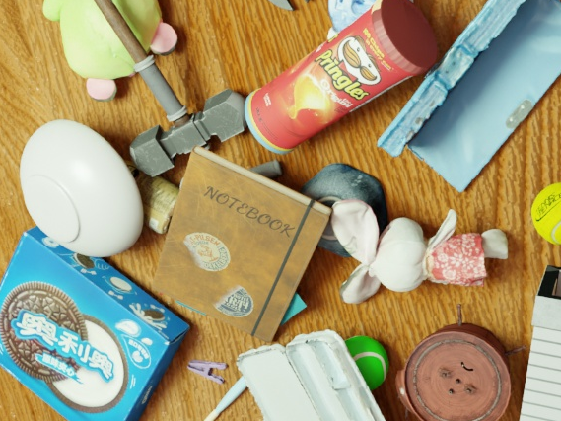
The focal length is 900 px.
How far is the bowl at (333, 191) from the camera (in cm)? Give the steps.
Edge pixels: (322, 168), (349, 256)
Actual size: about 10.5 cm
Apparent size = sqrt((349 - 322)^2 + (256 - 168)^2) = 92 px
Depth = focal length * actual size / apparent size = 900 * 10.5 / 92 = 102.7 cm
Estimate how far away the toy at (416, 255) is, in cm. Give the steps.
Edge pixels: (350, 255), (504, 231)
Actual size: about 17.1 cm
Apparent size = sqrt((504 - 350)^2 + (255 - 231)^2) = 156 px
Depth = focal length * actual size / apparent size = 900 * 17.1 / 156 = 98.7 cm
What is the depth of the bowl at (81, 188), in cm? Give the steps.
Edge pixels: (82, 124), (82, 255)
Actual size: about 15.4 cm
Apparent size = 255 - 124 = 131 px
Depth = focal length * actual size / apparent size = 900 * 15.4 / 131 = 105.8 cm
